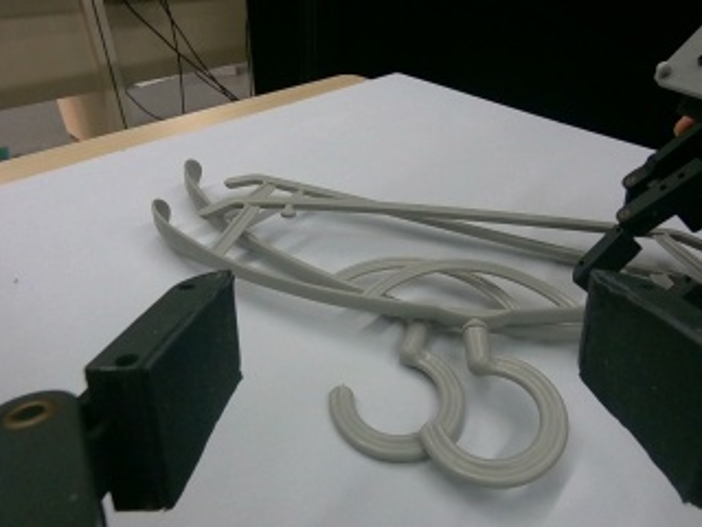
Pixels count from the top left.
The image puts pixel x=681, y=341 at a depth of 2.8 inches.
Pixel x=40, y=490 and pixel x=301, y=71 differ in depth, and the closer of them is pixel x=40, y=490.
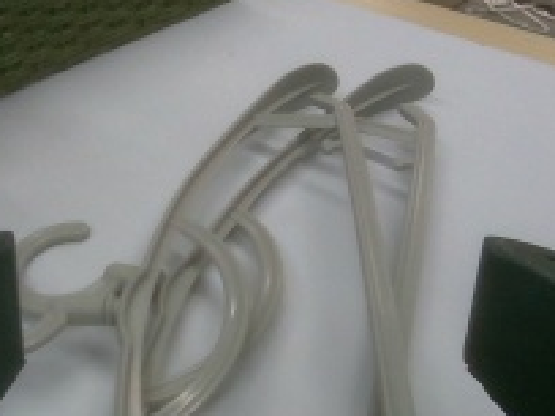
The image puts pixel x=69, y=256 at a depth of 11.2 inches.
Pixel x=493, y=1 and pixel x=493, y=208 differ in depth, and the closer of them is pixel x=493, y=208.
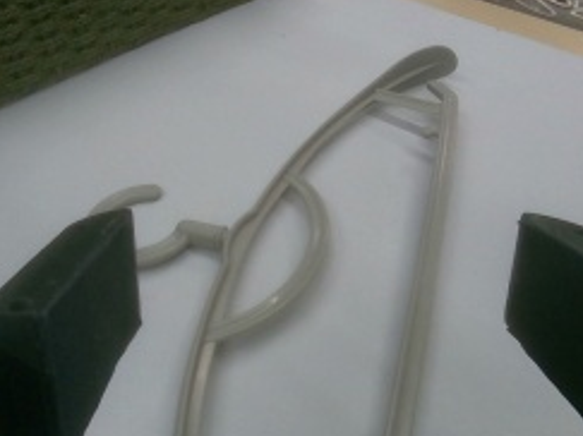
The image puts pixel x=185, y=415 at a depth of 8.2 inches.
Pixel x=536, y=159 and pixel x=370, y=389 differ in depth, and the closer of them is pixel x=370, y=389.
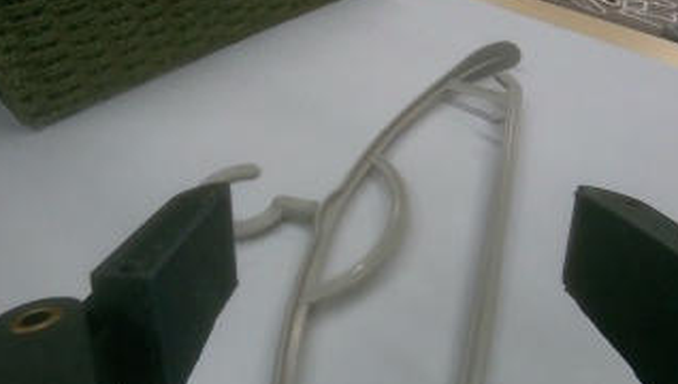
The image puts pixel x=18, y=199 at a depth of 11.9 inches.
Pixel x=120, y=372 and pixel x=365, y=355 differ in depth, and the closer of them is pixel x=120, y=372.
